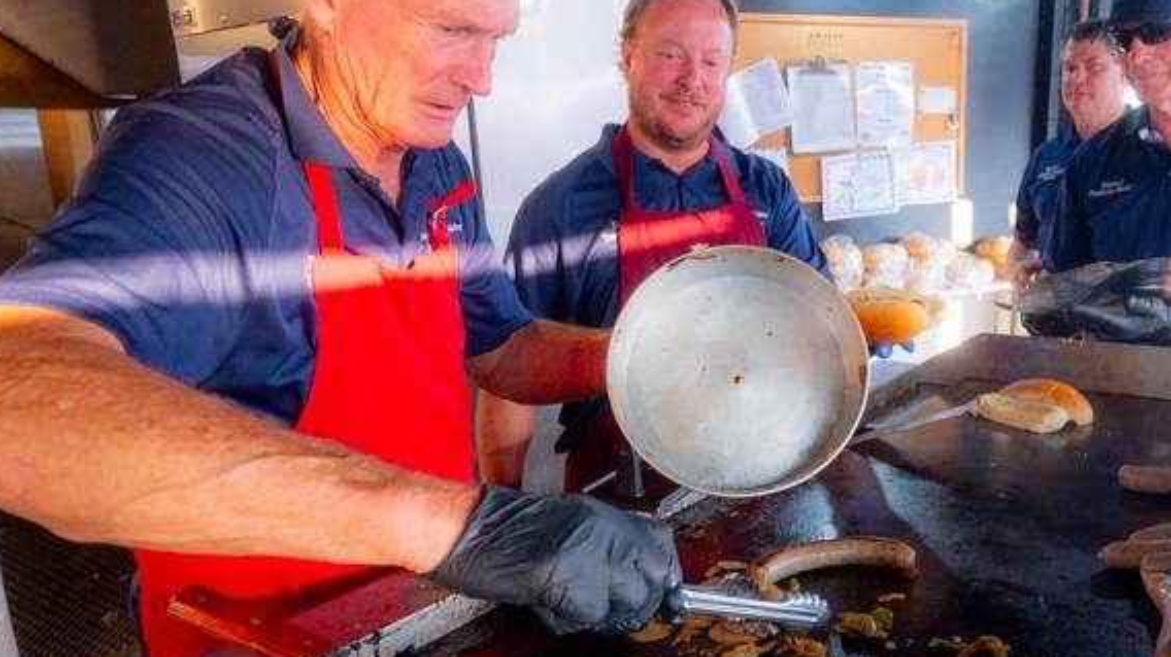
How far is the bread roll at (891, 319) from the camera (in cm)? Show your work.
Edges: (856, 317), (932, 317)
Real span ≈ 16.9 cm
Apparent span = 932 − 856 = 76 px
Focal length ≈ 940 px
Depth = focal length × real span / apparent span = 940 × 16.9 / 76 = 209.0 cm
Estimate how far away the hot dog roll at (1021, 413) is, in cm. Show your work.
Edges: (974, 402), (1070, 423)
Real span ≈ 23.4 cm
Apparent span = √((1070 − 974)² + (423 − 402)²) = 98 px
Depth = focal length × real span / apparent span = 940 × 23.4 / 98 = 224.4 cm
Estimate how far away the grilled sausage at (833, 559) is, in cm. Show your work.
Edges: (748, 570), (917, 553)
Real span ≈ 28.7 cm
Apparent span = √((917 − 748)² + (570 − 553)²) = 170 px
Depth = focal length × real span / apparent span = 940 × 28.7 / 170 = 158.7 cm
